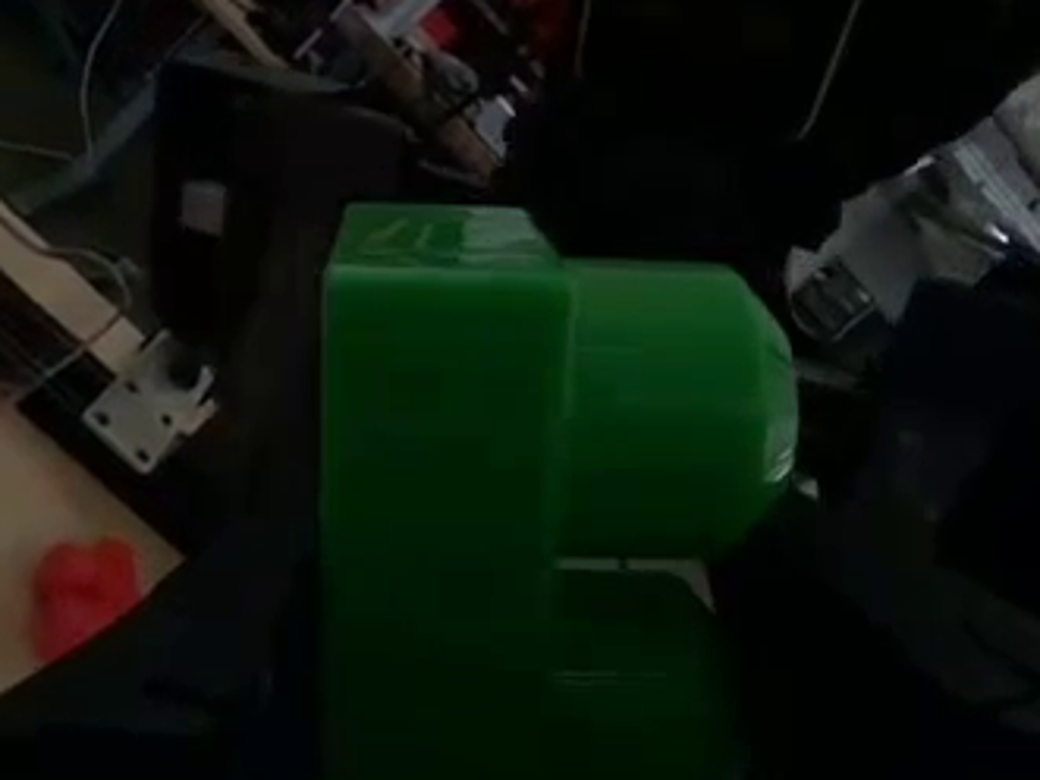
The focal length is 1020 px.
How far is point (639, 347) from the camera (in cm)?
8.4
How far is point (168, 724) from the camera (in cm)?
5.6
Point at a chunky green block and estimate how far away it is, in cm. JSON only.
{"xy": [554, 394], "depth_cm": 7.7}
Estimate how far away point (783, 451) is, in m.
0.09
